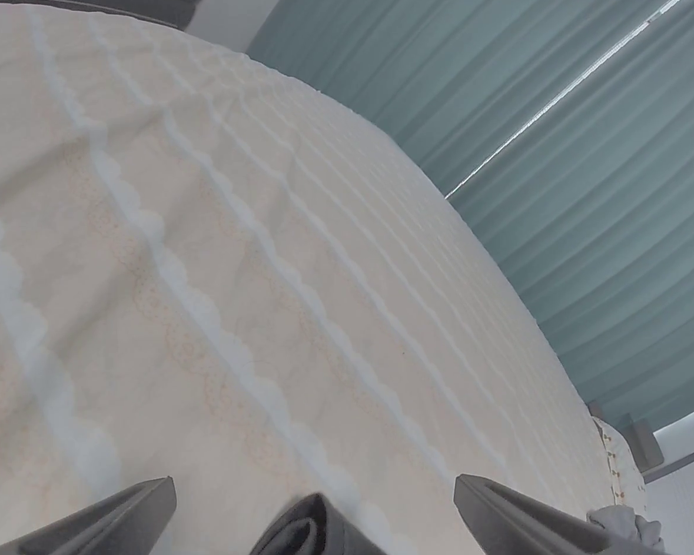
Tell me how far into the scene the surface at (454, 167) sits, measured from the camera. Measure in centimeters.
~145.9 cm.
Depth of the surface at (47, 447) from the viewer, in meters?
~0.061 m.
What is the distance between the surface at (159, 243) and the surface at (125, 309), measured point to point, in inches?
~1.9 in.
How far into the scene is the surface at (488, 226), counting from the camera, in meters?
~1.440 m.
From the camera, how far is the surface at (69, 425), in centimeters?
~7.0 cm.
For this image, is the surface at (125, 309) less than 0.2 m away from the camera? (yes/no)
Yes.
